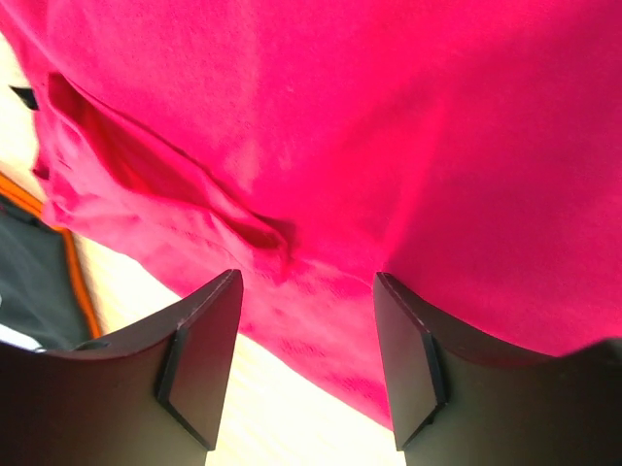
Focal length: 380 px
Ranking point (381,179) and point (548,227) by distance from the camera, which comes out farther? Return JSON. -> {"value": "point (381,179)"}
At what distance from the camera does point (513,359) appear (millimeters)? No need to be exact. Return JSON. -> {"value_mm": 65}
Roughly how far is point (120,64) from point (513,359) in the actual scene (millimeters)? No need to be exact. Return JSON. -> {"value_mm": 188}
Point (165,299) is how far from the camera (millimeters)? No need to be exact. Return JSON. -> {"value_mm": 300}
Depth to point (22,222), please. (Unit: millimeters) No need to be exact. Return JSON. -> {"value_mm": 360}
